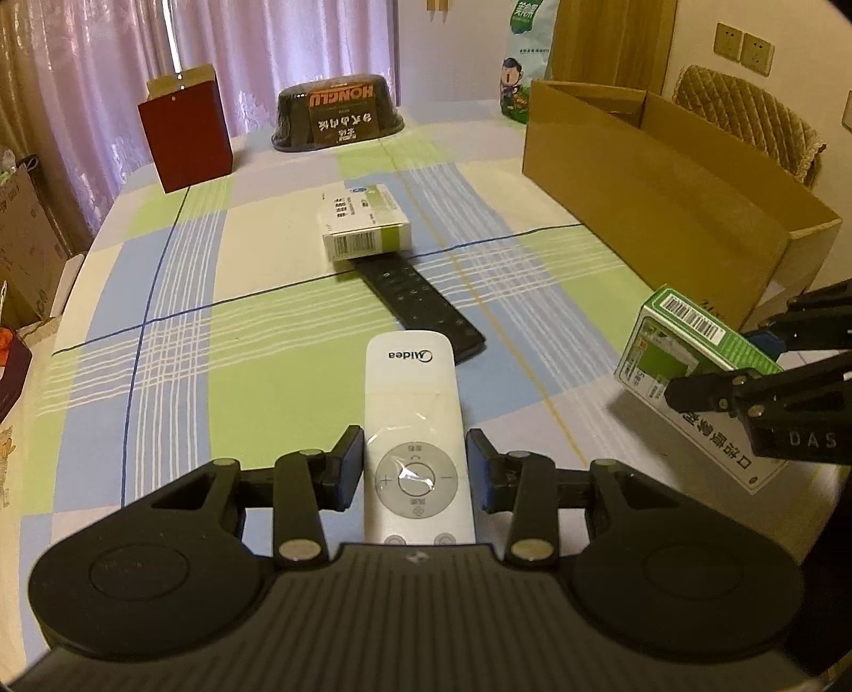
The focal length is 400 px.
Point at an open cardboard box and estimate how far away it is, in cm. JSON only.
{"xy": [655, 207], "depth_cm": 28.2}
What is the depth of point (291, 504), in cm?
7.5
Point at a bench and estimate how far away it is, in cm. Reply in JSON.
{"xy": [176, 297], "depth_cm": 31.8}
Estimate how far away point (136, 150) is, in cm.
109.4
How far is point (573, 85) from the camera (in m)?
0.383
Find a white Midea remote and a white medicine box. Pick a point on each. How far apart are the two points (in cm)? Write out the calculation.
White Midea remote: at (413, 421), depth ≈ 15.6 cm
White medicine box: at (365, 220), depth ≈ 31.6 cm
Difference across the image ≈ 13.7 cm
Depth difference = 31.6 - 15.6 = 16.0 cm
Straight-line distance = √(difference across the image² + depth difference²) = √(13.7² + 16.0²) = 21.1 cm
